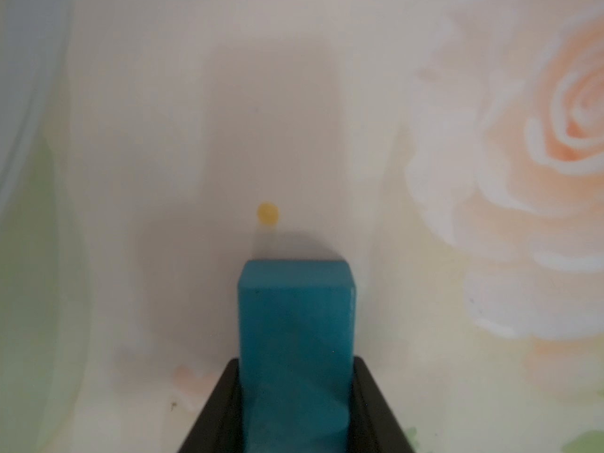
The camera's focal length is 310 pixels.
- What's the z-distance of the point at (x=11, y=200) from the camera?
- 90mm.
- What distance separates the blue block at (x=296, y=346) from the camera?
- 80mm.
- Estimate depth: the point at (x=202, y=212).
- 87mm.
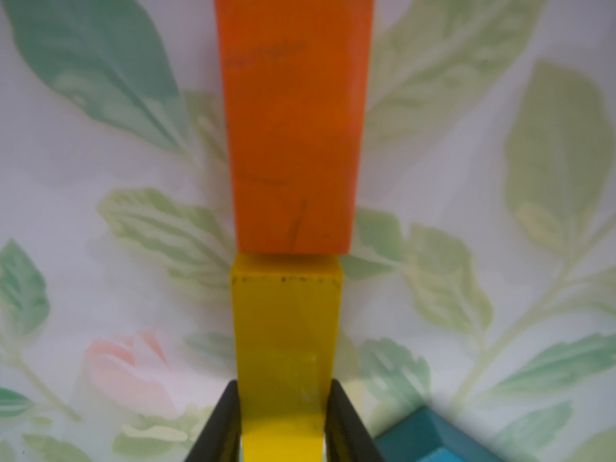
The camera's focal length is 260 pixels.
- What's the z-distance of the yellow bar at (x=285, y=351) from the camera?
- 74mm.
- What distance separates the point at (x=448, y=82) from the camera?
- 66mm.
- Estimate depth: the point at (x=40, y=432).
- 109mm.
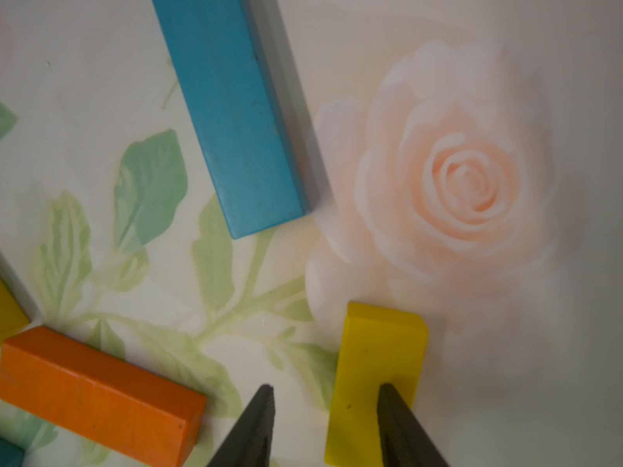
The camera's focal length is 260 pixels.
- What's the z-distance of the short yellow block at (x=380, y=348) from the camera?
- 94mm.
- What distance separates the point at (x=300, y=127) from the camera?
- 104mm.
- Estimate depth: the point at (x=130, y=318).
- 128mm.
